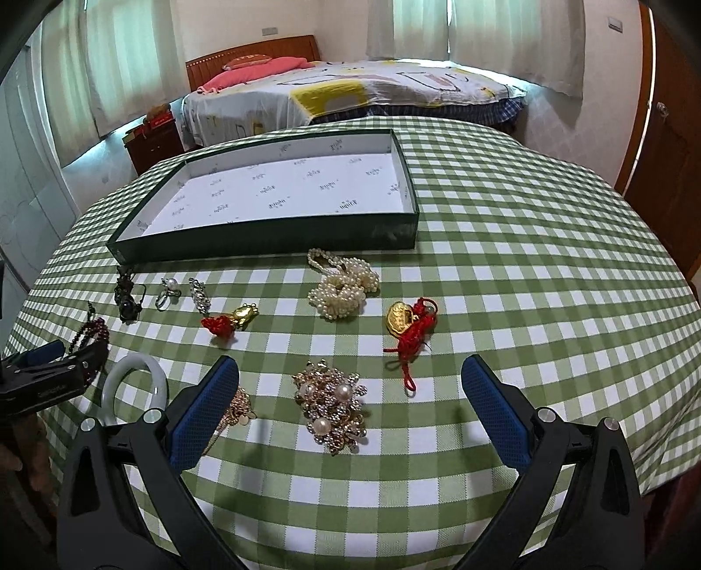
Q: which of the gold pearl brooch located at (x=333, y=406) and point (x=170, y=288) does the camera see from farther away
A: point (x=170, y=288)
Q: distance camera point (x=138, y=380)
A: approximately 0.145m
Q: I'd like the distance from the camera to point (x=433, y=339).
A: approximately 0.159m
